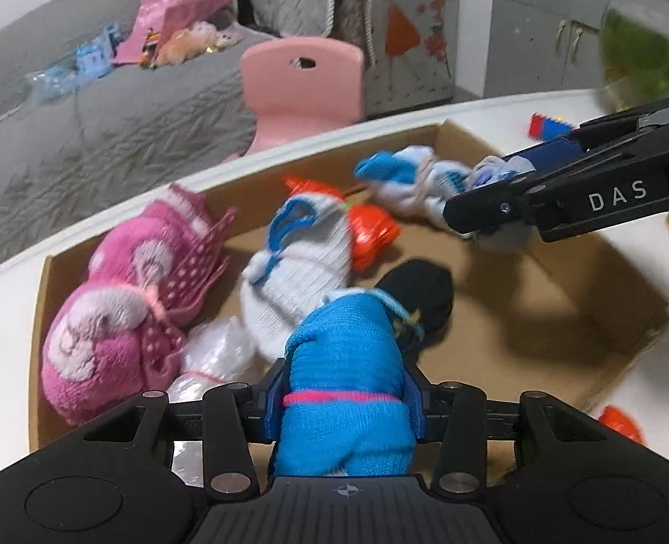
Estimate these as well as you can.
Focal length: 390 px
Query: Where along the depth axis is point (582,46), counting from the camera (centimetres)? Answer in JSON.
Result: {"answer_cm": 79.4}
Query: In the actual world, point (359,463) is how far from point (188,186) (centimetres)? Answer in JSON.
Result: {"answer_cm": 30.7}
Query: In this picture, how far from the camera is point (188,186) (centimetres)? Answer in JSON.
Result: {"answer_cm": 33.4}
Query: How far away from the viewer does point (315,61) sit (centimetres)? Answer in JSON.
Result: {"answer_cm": 67.5}
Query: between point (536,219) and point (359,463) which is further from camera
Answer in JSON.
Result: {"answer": "point (536,219)"}
